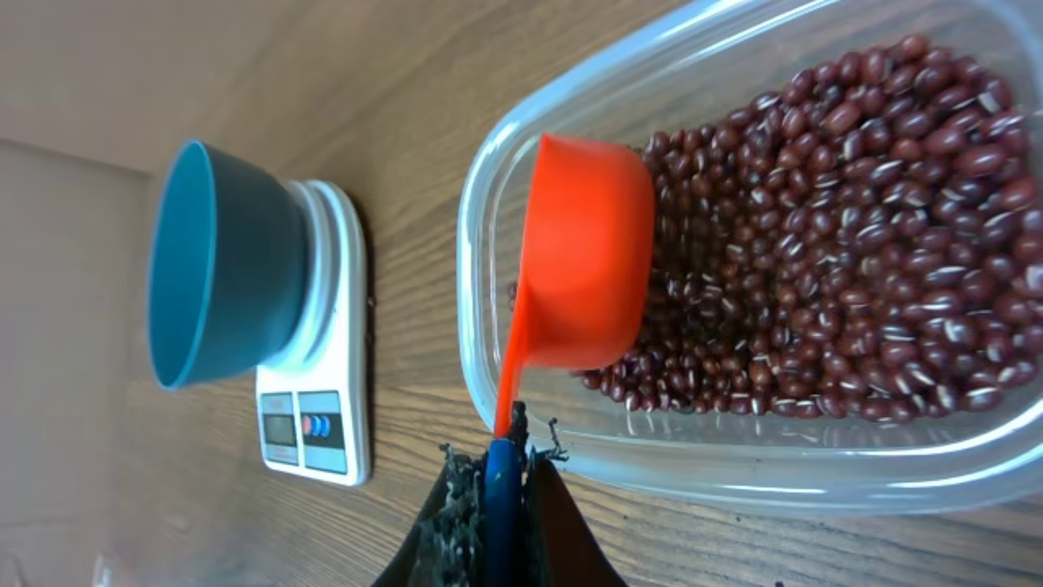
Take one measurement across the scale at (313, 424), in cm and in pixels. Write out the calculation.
Actual size ≈ 21.0 cm
Opposite edges: (308, 181), (313, 478)
Size in the image = √((313 − 308)² + (478 − 181)²) = 297 px
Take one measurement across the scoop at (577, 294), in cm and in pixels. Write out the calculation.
Actual size ≈ 3.0 cm
Opposite edges: (518, 285), (642, 304)
Size in the image = √((642 − 518)² + (304 − 285)²) = 125 px
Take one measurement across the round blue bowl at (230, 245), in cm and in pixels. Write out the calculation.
Actual size ≈ 13.8 cm
Opposite edges: (219, 378), (236, 158)
Size in the image = √((236 − 219)² + (378 − 158)²) = 221 px
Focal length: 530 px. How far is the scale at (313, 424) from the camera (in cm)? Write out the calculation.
Depth = focal length × actual size ÷ size in the image = 530 × 21.0 ÷ 297 = 37.5 cm
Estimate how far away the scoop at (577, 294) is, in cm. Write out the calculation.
Depth = focal length × actual size ÷ size in the image = 530 × 3.0 ÷ 125 = 12.7 cm
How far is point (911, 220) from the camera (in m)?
0.120
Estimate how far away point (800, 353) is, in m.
0.138
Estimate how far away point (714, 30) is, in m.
0.130
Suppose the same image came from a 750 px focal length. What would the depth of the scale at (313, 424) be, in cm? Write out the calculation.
Depth = focal length × actual size ÷ size in the image = 750 × 21.0 ÷ 297 = 53.0 cm
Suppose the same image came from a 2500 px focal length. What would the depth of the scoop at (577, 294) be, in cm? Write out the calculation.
Depth = focal length × actual size ÷ size in the image = 2500 × 3.0 ÷ 125 = 60.0 cm
